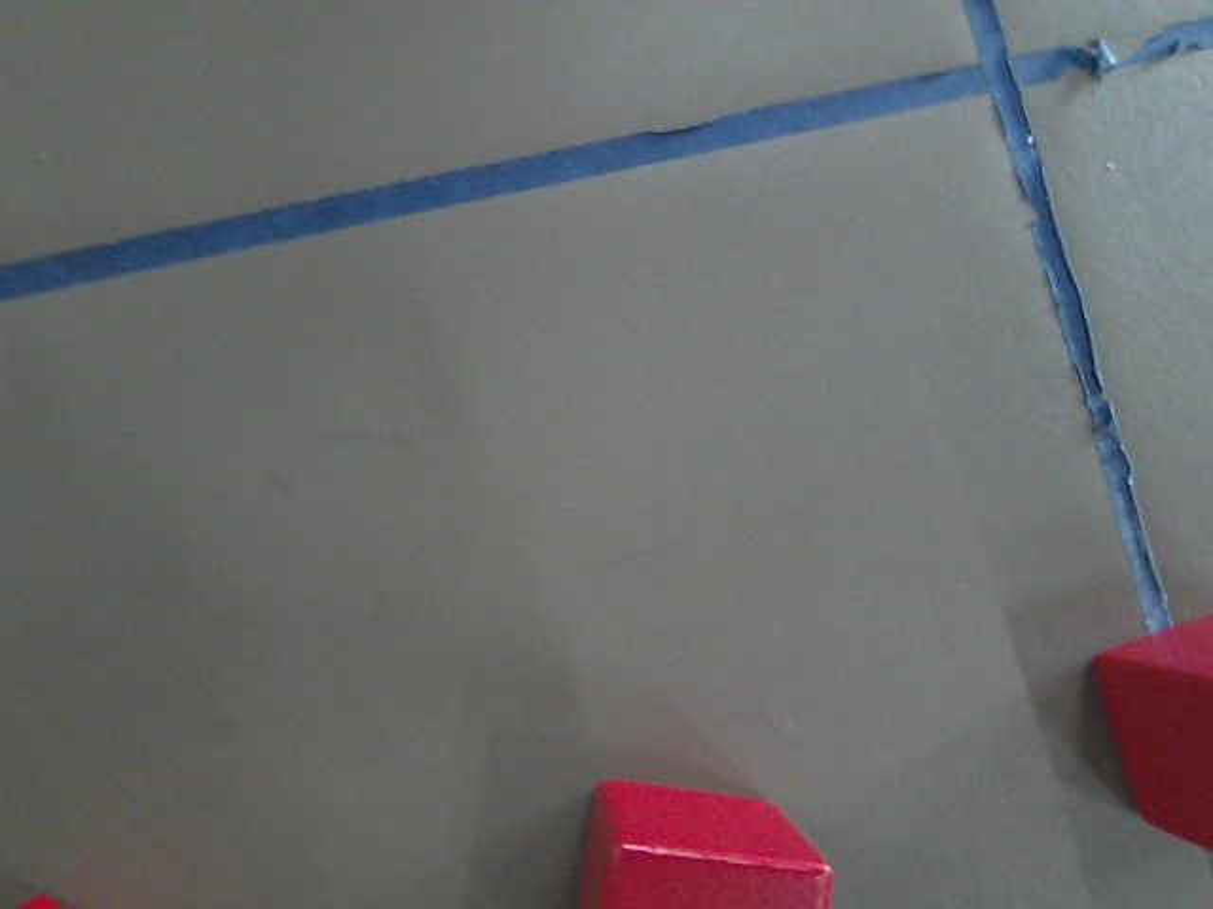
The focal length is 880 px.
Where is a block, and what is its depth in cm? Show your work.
Pixel: (1157, 680)
Edges: (1154, 635), (1154, 822)
Size in the image = 822 - 635 = 187 px
Physical size: about 5.2 cm
Distance = focal length * physical size / size in the image = 880 * 5.2 / 187 = 24.5 cm
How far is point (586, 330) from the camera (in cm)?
25.2
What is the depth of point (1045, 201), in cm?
26.9
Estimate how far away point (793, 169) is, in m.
0.262
